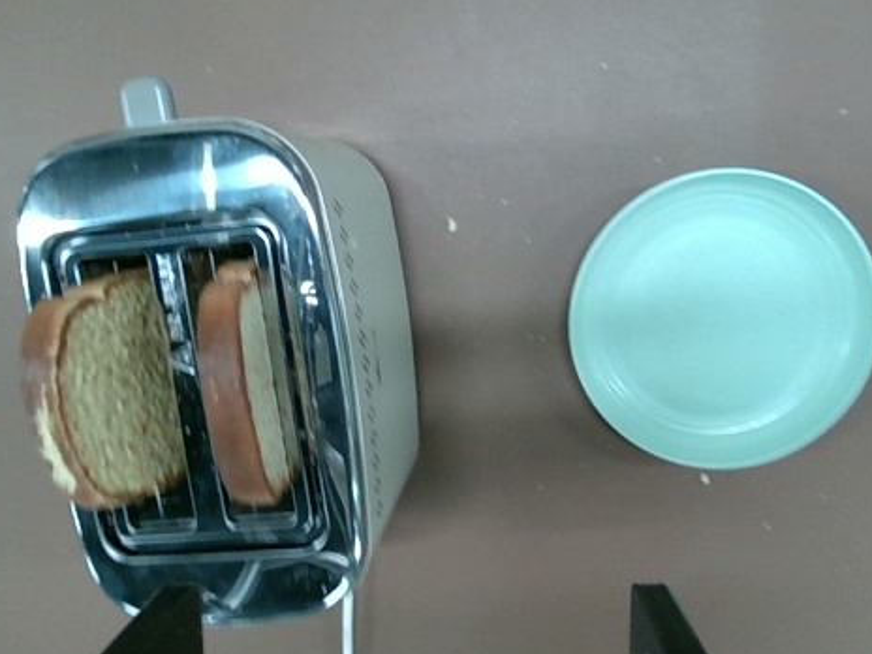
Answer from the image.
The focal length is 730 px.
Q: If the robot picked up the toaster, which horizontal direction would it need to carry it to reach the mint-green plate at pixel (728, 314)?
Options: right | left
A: right
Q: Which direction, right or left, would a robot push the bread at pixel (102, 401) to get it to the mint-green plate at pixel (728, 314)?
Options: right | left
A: right
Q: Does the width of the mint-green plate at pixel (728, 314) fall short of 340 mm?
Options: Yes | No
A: Yes
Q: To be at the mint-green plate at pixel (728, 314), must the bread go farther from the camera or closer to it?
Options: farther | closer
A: farther
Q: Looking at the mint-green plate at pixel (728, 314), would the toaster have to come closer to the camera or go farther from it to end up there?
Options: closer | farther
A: farther
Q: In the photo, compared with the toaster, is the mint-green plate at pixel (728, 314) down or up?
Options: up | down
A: down
